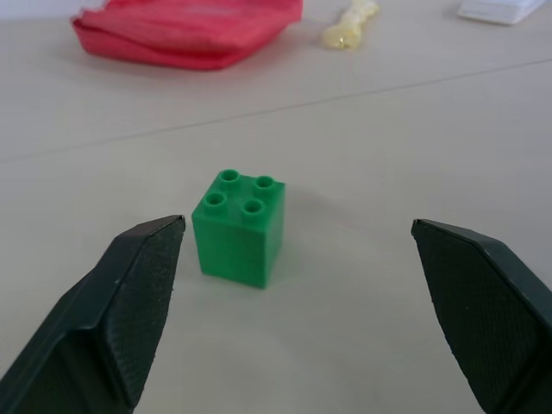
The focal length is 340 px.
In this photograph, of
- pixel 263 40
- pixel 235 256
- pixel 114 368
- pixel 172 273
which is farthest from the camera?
pixel 263 40

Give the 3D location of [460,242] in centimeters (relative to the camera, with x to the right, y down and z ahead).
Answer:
(4.3, 0.8, 7.8)

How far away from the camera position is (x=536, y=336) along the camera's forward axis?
0.057 m

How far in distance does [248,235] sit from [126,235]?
0.066 metres

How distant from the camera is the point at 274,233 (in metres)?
0.151

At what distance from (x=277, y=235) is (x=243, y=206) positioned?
27 millimetres

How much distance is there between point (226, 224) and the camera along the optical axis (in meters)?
0.139

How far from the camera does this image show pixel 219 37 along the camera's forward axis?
327 millimetres

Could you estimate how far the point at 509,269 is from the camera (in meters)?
0.066

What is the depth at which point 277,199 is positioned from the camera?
14.7 centimetres

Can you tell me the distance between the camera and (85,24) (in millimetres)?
372

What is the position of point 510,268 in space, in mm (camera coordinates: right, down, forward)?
(46, 12, 66)

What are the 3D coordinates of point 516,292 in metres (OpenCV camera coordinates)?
(0.044, 0.016, 0.062)

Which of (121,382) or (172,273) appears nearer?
(121,382)

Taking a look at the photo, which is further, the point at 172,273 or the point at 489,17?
the point at 489,17

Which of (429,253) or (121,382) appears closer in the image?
(121,382)

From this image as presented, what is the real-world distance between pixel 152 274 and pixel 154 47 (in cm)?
34.2

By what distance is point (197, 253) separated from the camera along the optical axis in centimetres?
15.3

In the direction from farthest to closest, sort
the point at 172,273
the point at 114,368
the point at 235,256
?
the point at 235,256, the point at 172,273, the point at 114,368

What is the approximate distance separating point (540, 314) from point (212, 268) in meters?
0.124

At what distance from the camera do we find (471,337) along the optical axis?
7.2cm

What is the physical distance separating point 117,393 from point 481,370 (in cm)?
7.1

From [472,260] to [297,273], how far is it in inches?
3.64
